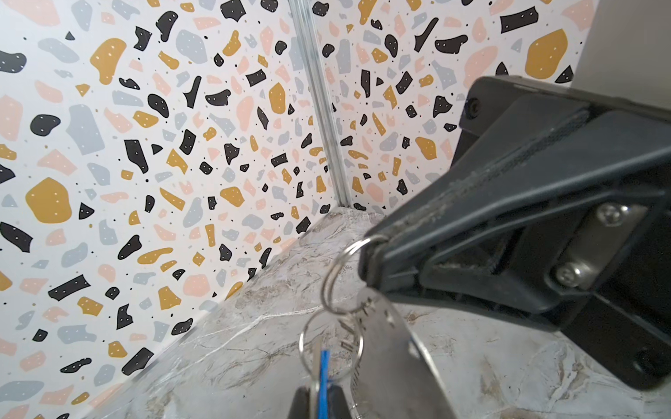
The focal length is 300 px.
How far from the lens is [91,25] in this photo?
1.541 feet

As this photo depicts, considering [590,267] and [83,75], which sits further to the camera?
[83,75]

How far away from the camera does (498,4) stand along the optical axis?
1.798 feet

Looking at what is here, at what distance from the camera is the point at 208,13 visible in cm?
60.7

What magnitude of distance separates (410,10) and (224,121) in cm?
43.0

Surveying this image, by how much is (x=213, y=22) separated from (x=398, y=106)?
42.9 centimetres

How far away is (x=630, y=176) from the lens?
0.267 ft

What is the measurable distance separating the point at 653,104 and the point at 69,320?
0.70 metres

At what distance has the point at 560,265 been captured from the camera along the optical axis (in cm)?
9.8

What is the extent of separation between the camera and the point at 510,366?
40.7 centimetres

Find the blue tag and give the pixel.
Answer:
(324,371)

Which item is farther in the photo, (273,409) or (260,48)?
(260,48)

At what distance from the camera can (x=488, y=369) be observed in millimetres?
409

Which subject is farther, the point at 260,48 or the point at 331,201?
the point at 331,201

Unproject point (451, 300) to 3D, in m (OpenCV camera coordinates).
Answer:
(0.034, 0.026, 0.088)

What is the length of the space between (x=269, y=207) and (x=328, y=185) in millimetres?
224

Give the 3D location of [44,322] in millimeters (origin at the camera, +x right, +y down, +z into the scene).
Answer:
(-480, 173, 438)

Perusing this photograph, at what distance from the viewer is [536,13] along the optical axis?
20.69 inches
